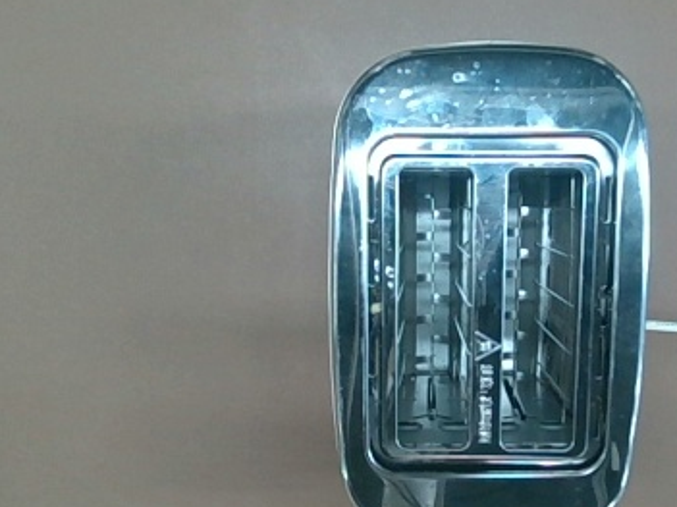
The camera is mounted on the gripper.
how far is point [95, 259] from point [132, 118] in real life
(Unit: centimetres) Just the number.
10.6
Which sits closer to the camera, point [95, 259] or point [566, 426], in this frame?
point [566, 426]
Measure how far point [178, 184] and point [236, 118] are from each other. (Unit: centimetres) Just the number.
6.4
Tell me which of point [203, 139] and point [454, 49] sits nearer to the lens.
point [454, 49]
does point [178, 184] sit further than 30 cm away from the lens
Yes.
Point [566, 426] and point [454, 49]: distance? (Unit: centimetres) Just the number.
19.9
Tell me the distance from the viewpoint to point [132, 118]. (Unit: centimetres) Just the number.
56.0
